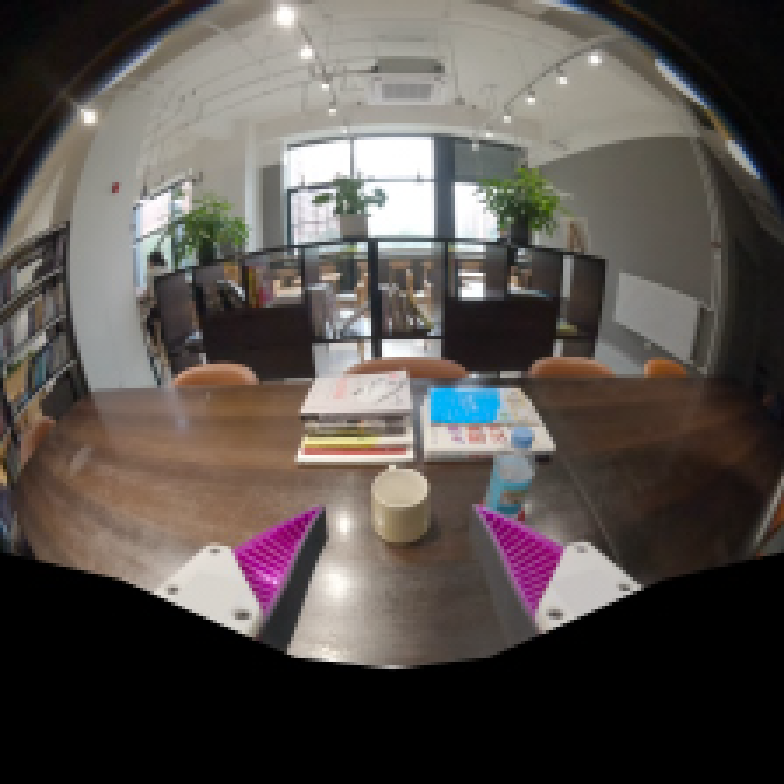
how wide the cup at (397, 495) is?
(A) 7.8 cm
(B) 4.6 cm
(A) 7.8 cm
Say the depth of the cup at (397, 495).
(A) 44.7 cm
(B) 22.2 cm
(A) 44.7 cm
